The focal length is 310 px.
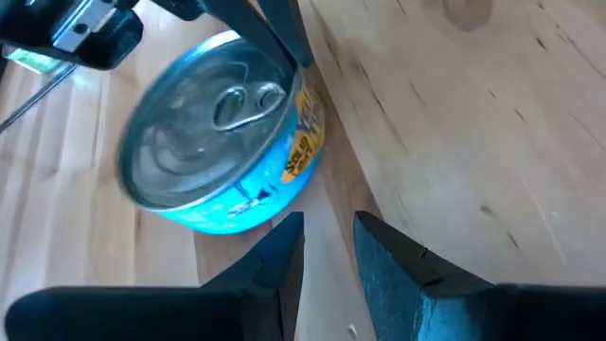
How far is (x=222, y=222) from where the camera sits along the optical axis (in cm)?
11.9

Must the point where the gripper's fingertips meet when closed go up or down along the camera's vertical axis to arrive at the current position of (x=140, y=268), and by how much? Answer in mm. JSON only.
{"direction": "down", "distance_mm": 32}

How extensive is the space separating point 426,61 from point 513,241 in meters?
0.075

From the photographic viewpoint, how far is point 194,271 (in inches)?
5.66

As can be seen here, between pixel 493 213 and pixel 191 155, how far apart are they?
0.112 meters

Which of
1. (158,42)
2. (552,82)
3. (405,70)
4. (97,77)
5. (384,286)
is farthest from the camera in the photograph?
(97,77)

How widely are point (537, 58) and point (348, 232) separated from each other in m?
0.090

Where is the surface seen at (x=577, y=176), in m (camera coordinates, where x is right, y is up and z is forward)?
(0.079, -0.001, 0.089)

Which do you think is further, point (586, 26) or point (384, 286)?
point (586, 26)

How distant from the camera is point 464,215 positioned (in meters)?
0.099

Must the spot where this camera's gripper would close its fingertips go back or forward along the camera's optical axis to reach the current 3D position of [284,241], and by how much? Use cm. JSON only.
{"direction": "back", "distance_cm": 3.0}

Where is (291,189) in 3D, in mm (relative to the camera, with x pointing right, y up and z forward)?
(-6, -7, 123)

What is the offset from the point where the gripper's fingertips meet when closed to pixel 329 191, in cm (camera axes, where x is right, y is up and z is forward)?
(0.0, 1.2, 1.5)

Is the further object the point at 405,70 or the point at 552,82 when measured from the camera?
the point at 405,70

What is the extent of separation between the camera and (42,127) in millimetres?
295

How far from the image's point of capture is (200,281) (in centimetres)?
14.0

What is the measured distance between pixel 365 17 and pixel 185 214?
122 mm

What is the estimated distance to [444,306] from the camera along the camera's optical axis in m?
0.052

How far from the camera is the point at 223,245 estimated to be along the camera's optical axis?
14.1 cm

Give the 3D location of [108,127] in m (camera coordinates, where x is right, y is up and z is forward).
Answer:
(-0.150, 0.035, 0.232)

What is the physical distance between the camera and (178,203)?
0.369 ft

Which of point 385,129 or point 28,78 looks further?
point 28,78

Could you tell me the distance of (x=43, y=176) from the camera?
256 millimetres

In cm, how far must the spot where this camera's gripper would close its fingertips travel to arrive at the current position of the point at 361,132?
4.3

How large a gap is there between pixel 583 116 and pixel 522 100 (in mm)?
17

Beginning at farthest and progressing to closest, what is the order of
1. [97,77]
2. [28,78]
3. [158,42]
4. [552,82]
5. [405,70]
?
[28,78], [97,77], [158,42], [405,70], [552,82]
